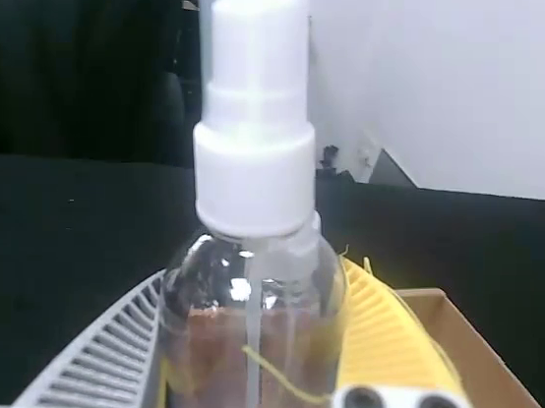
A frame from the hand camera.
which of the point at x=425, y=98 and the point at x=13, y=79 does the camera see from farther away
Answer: the point at x=425, y=98
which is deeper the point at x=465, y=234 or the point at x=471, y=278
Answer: the point at x=465, y=234
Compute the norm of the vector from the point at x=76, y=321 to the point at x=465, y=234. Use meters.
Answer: approx. 0.364 metres
